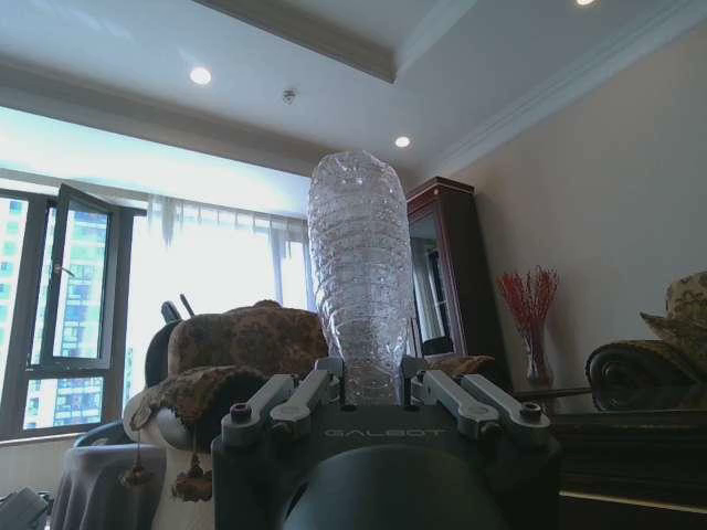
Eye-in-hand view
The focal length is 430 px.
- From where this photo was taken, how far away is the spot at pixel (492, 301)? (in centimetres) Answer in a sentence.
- Looking through the camera, the spot at pixel (492, 301) is about 313cm away.
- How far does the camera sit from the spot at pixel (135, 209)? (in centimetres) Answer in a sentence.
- The range from the camera to the spot at pixel (135, 209) is 373cm.
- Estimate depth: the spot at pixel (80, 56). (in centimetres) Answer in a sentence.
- The depth at the spot at pixel (80, 56) is 238cm.
